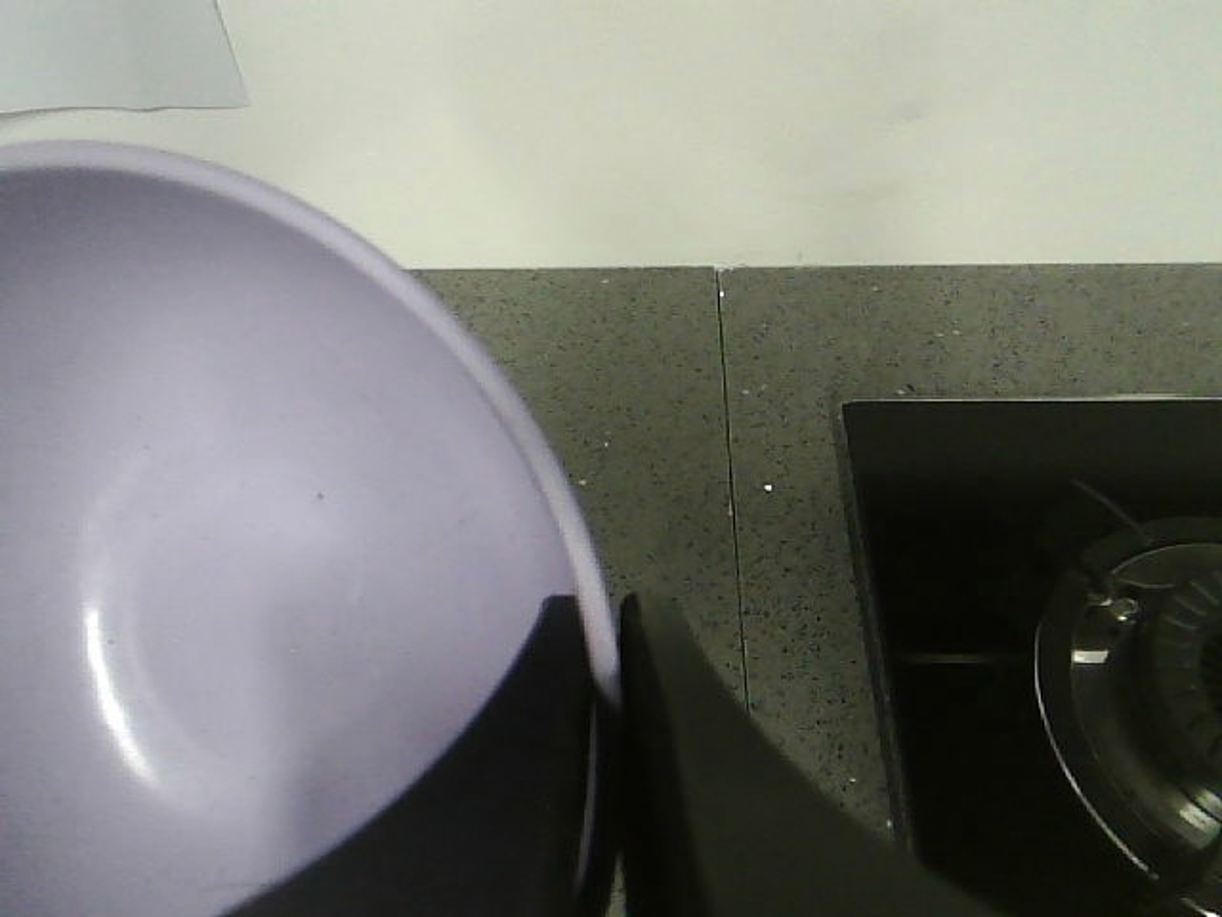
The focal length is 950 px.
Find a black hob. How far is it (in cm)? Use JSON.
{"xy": [1054, 784], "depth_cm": 37.3}
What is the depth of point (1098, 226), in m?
0.526
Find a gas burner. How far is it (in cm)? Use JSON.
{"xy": [1131, 629], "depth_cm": 39.5}
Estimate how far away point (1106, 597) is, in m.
0.405
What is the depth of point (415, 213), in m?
0.531
